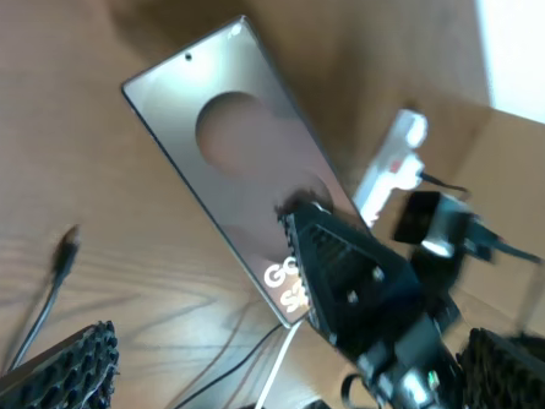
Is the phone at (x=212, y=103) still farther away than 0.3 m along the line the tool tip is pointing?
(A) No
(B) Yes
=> A
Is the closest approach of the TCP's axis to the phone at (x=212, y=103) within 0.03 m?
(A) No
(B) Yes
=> A
